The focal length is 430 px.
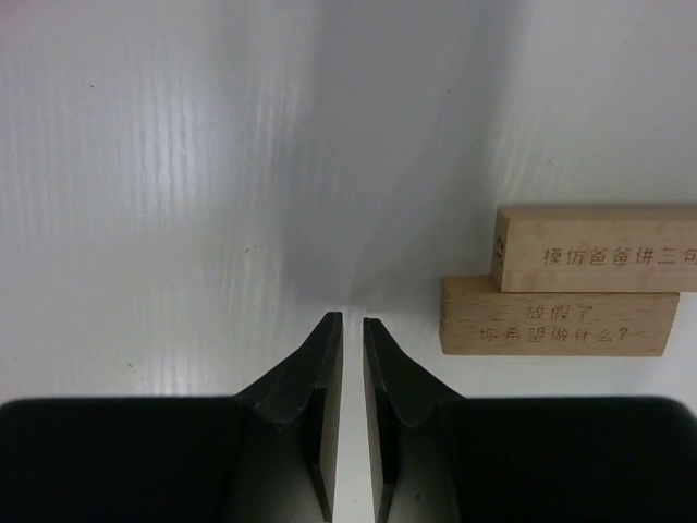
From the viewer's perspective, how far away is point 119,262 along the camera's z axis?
0.159 meters

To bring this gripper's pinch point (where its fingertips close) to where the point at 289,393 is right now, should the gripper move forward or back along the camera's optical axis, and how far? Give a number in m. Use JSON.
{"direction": "back", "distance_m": 0.066}

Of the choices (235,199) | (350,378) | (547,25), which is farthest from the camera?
(350,378)

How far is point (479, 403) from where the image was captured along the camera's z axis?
0.033m

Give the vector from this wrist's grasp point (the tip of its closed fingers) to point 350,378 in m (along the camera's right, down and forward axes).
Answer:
(0.000, 0.023, 0.023)

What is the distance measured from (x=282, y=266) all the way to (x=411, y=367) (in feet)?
0.240

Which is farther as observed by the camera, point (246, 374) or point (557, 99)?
point (246, 374)

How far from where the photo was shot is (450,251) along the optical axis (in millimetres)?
149

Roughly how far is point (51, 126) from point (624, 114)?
18.3 cm

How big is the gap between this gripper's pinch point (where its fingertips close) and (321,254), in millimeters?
28

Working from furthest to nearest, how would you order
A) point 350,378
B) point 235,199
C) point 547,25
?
point 350,378 → point 235,199 → point 547,25

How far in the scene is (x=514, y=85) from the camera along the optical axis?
127 millimetres

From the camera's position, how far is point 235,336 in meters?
0.167

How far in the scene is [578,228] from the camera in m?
0.129

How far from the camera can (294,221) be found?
0.487 ft

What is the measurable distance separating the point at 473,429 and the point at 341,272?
123mm

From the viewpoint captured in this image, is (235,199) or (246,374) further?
(246,374)

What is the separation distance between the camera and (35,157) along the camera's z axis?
0.145m

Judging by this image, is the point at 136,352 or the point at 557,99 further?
the point at 136,352

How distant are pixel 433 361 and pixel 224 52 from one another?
5.07 inches

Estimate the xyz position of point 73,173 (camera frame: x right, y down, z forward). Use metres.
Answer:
(-0.098, -0.032, 0.147)

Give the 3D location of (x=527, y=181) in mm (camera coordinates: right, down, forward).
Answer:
(55, -28, 138)

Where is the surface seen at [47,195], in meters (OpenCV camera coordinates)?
(-0.110, -0.025, 0.150)

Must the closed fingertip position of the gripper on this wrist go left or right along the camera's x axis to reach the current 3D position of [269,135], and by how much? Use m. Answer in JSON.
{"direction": "left", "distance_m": 0.025}

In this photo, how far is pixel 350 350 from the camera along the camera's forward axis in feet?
0.546

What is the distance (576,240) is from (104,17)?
158mm
